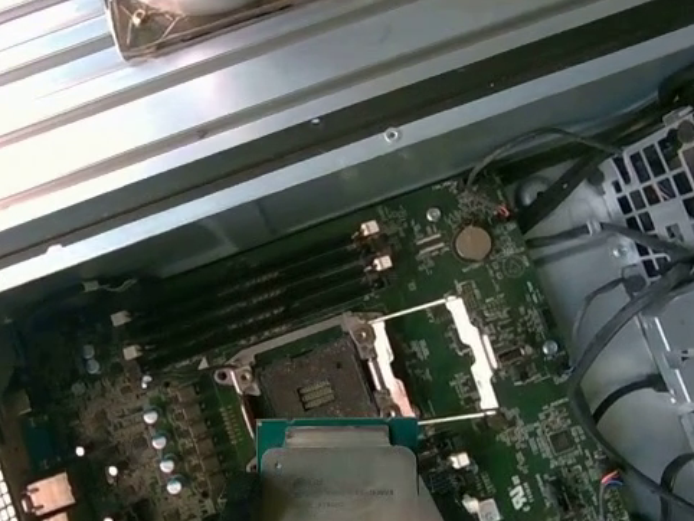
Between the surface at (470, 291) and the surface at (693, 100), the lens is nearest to the surface at (693, 100).
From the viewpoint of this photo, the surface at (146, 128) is thirty-six centimetres away.
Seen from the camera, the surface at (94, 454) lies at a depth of thirty-one centimetres.
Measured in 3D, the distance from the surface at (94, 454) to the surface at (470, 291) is twenty-three centimetres.
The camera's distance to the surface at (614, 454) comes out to thirty-two centimetres.
